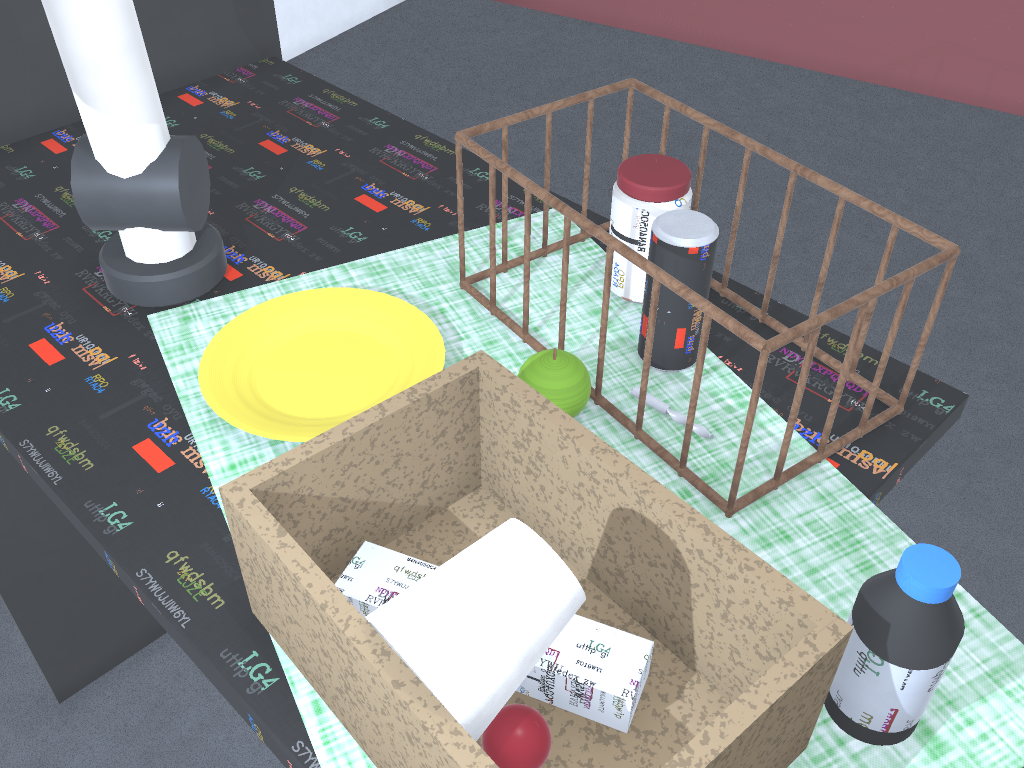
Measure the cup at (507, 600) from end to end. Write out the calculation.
Actual span ≈ 9.0 cm
Edges: (420, 679), (557, 556)
Apparent span = √((557 - 420)² + (679 - 556)²) = 184 px
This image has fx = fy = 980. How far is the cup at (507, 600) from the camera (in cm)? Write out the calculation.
Depth = focal length × actual span / apparent span = 980 × 9.0 / 184 = 47.9 cm
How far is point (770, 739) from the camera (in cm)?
50.4
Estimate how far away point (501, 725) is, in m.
0.545
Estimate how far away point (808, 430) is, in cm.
78.9
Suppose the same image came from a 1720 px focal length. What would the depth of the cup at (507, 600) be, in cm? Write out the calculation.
Depth = focal length × actual span / apparent span = 1720 × 9.0 / 184 = 84.1 cm
